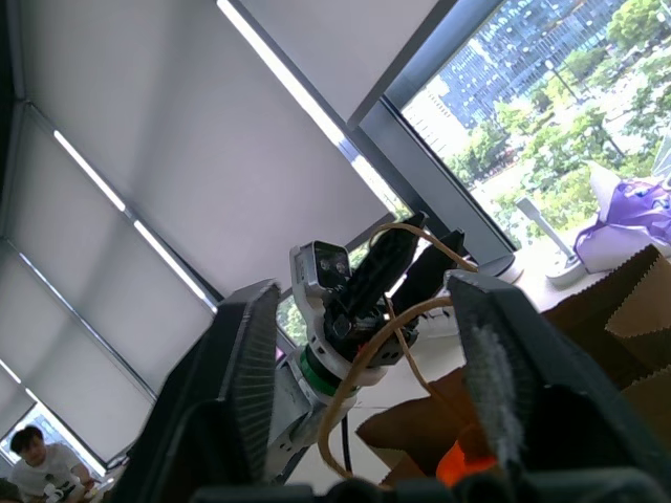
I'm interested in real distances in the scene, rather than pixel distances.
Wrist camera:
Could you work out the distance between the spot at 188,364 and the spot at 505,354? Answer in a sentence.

As the crow flies, the spot at 188,364 to the spot at 505,354 is 5.5 centimetres.

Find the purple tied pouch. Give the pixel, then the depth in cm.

629,216, 49.6 centimetres

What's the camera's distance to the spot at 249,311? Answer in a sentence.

From the lens, the spot at 249,311 is about 8.2 centimetres away.

